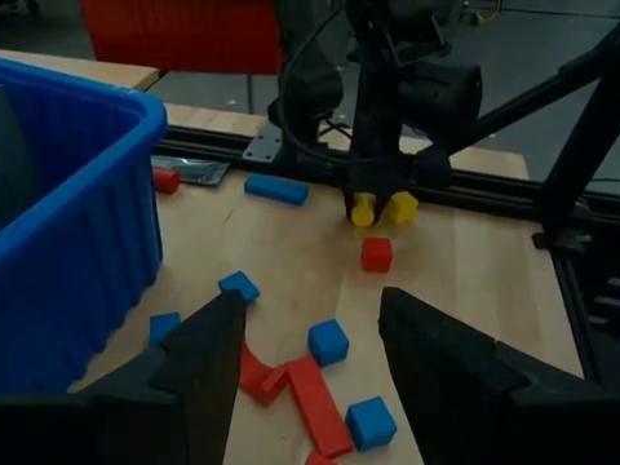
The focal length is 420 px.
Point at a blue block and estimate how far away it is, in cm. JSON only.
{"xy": [264, 186], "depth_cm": 60.7}
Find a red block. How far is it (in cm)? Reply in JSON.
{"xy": [375, 253], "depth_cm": 48.8}
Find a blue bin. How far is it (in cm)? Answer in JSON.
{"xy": [3, 331], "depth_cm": 27.5}
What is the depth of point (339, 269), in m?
0.507
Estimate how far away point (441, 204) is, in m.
0.601
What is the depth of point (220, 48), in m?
1.105
